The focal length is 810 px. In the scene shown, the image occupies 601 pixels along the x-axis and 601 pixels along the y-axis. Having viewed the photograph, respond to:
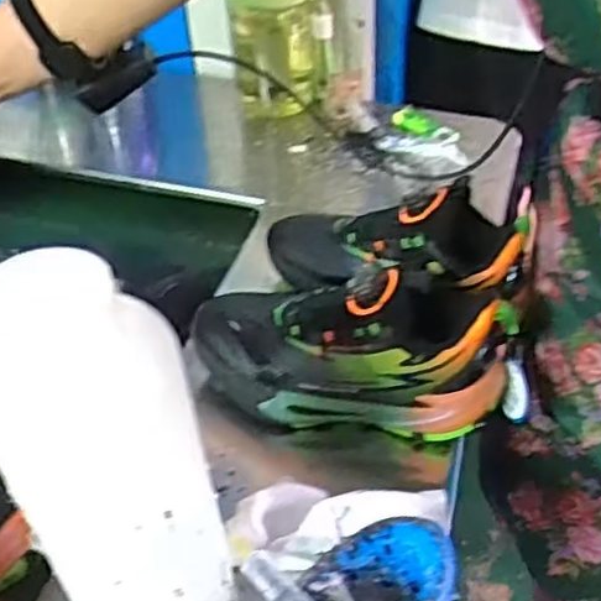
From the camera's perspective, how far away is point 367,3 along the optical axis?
0.965 meters

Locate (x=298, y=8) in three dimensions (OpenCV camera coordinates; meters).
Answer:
(0.004, -0.306, 0.933)

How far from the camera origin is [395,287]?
55.8 centimetres

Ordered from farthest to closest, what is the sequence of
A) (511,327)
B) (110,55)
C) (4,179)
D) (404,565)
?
(4,179) > (110,55) > (511,327) > (404,565)

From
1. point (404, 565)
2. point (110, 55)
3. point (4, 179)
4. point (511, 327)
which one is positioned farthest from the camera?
point (4, 179)

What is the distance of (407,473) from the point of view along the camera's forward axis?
606 mm

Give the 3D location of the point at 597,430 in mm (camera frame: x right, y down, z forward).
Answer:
(245, 106, 638)

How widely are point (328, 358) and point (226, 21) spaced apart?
0.500 metres

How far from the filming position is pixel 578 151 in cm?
50.3

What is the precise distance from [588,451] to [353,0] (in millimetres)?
569

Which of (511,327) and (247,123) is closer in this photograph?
(511,327)

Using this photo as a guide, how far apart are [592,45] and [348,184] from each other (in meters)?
0.477

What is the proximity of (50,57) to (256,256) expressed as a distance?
8.85 inches

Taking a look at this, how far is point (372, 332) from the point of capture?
0.559 meters

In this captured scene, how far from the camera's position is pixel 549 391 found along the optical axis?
0.653 m

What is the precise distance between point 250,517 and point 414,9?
72.5 cm

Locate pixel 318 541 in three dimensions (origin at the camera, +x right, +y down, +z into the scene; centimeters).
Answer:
(1.1, 16.0, 52.9)

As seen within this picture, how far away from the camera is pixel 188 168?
3.733 ft

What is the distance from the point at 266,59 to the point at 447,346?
521mm

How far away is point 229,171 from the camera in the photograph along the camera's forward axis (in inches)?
42.69

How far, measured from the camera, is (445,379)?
22.28 inches

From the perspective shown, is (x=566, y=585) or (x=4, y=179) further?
(x=4, y=179)

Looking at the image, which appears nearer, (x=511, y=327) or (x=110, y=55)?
(x=511, y=327)
